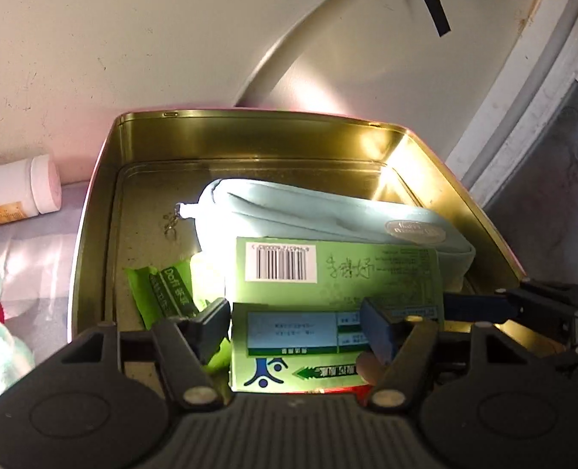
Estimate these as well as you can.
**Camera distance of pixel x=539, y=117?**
Approximately 337 millimetres.

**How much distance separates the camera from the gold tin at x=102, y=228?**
Approximately 186 millimetres.

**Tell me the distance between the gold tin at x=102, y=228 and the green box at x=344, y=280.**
Approximately 157 millimetres.

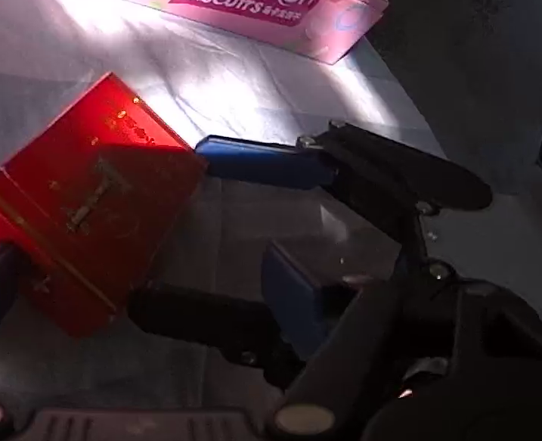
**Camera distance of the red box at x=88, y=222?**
Approximately 162 millimetres.

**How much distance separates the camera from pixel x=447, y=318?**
Approximately 97 millimetres.

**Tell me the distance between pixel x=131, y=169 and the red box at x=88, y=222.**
Approximately 32 millimetres.

